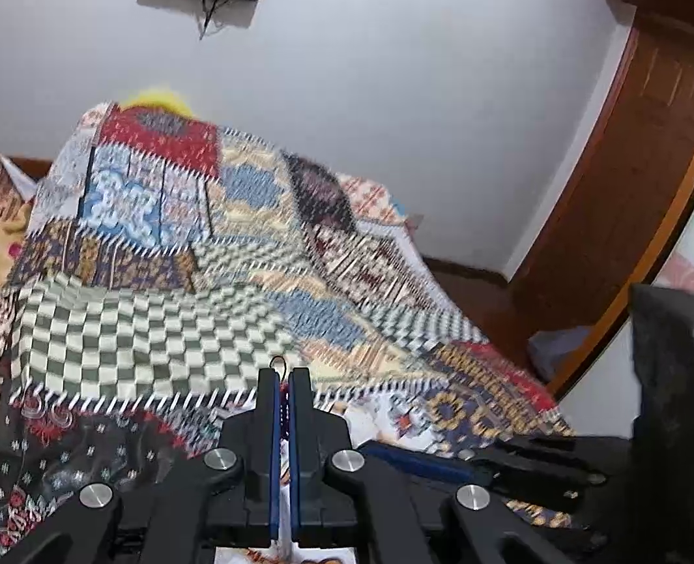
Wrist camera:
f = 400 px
Range to the bed seen at (168, 330), in cm?
=> It's roughly 32 cm from the lens.
I need to know: is point (582, 183) over 290 cm from the camera?
=> No.
Depth to point (511, 81), please. (Unit: cm)
=> Approximately 166 cm.
Estimate the camera's range to point (64, 185). (Unit: cm)
=> Somewhere near 48 cm.
Point (266, 473) closer than point (384, 181)?
=> Yes.
Now determine: point (434, 253) or point (477, 151), which is farther from the camera?
=> Point (434, 253).
